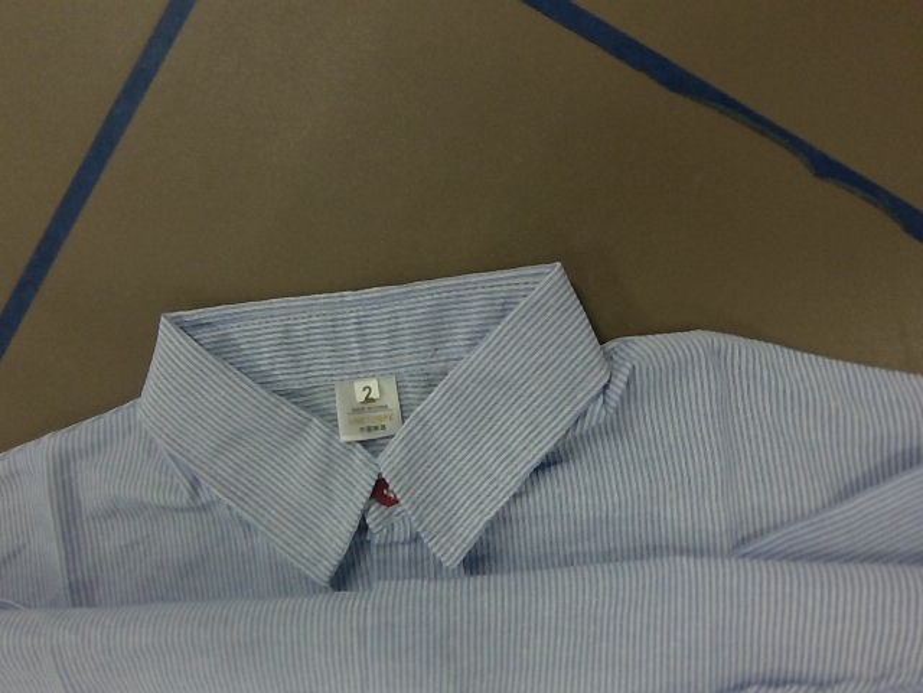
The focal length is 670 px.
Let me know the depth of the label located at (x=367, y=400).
Estimated at 27.1cm.
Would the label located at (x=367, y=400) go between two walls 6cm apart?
yes
